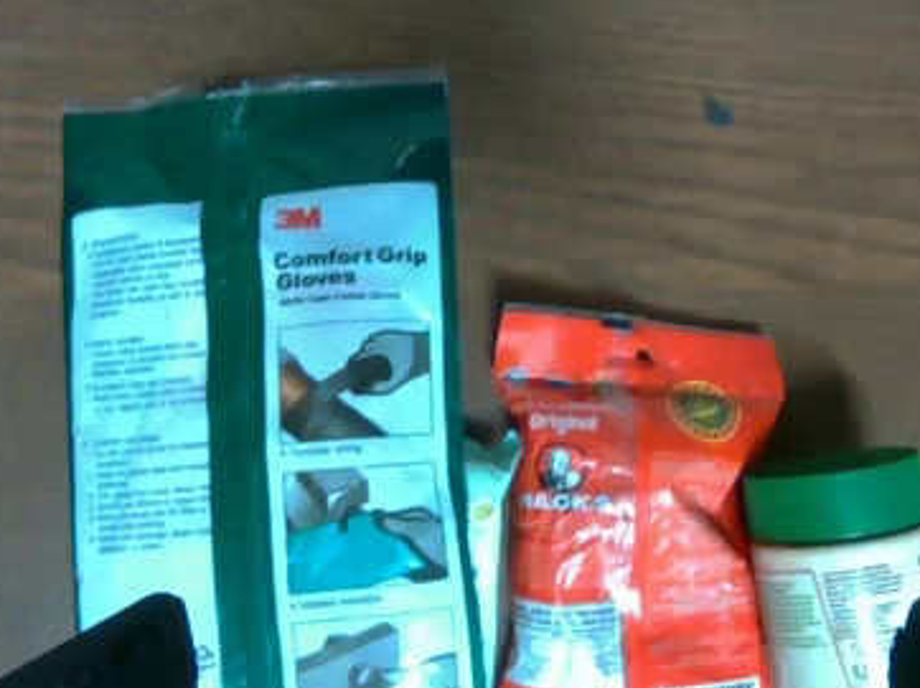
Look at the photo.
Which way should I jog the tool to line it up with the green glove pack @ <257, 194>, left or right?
left
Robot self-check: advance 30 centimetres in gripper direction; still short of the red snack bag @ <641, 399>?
no
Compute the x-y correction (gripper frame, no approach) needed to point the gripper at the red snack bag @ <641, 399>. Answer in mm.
right by 38 millimetres and down by 76 millimetres
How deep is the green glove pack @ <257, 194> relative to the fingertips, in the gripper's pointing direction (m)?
0.206 metres
